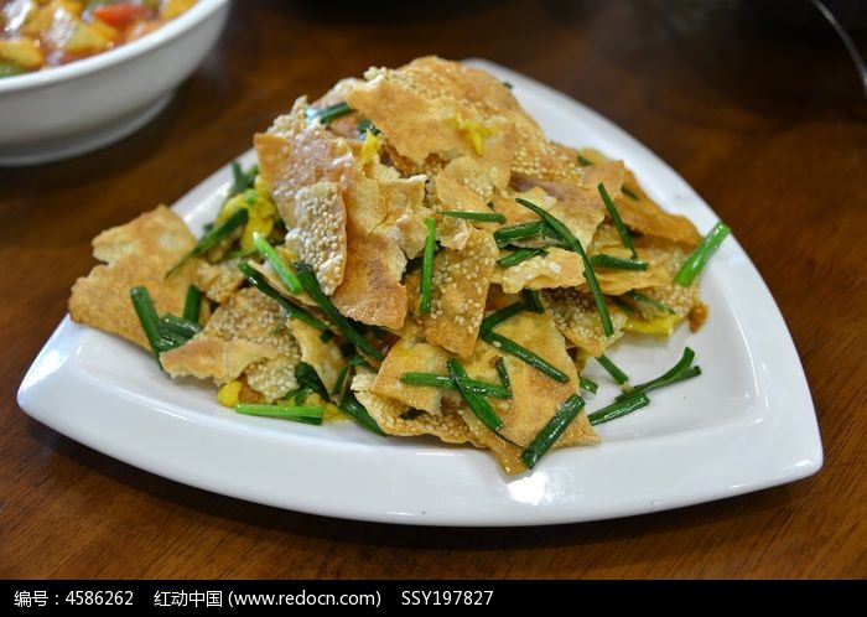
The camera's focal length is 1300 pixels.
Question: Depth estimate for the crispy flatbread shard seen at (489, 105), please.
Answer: 48.0 centimeters.

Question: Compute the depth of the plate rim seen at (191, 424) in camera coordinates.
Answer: 42.4 centimeters.

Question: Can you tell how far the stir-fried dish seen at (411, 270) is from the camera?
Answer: 43.7 centimeters.

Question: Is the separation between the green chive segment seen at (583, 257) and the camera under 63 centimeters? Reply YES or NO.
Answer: YES.

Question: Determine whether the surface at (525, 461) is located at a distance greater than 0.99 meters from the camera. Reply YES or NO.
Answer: NO.

